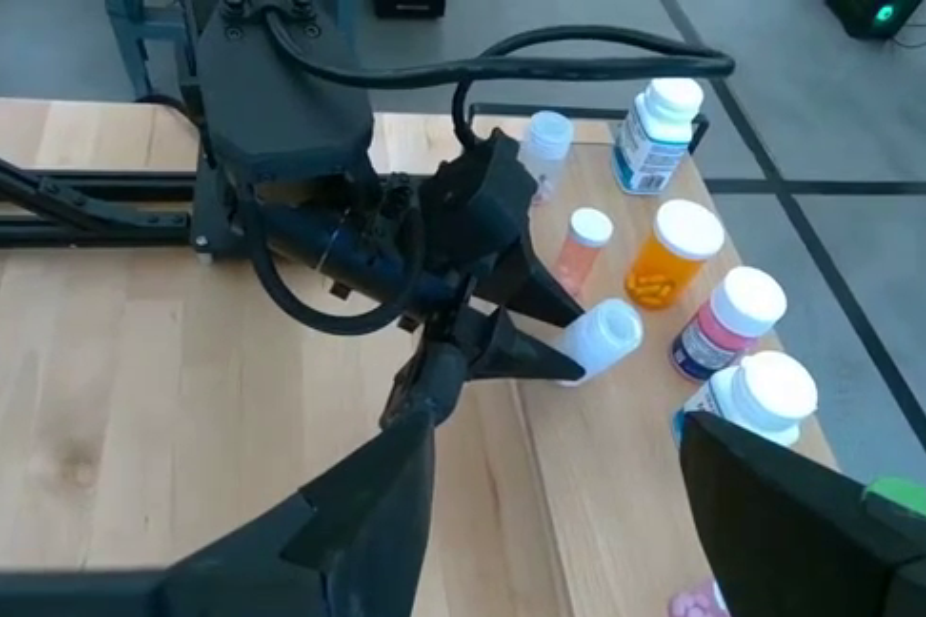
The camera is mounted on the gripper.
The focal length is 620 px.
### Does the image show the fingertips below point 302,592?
No.

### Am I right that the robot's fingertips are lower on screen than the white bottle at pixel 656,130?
Yes.

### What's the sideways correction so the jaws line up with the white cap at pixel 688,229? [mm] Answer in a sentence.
The lateral move that lines the hand up with the white cap at pixel 688,229 is 106 mm to the right.

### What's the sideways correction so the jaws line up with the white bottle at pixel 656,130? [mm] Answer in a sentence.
The lateral move that lines the hand up with the white bottle at pixel 656,130 is 100 mm to the right.

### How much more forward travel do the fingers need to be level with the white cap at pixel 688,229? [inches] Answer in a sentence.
The gripper's remaining advance to be level with the white cap at pixel 688,229 is 11 in.

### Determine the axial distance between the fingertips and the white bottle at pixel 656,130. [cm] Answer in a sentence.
In the pointing direction, the distance still to close between the jaws and the white bottle at pixel 656,130 is 37 cm.

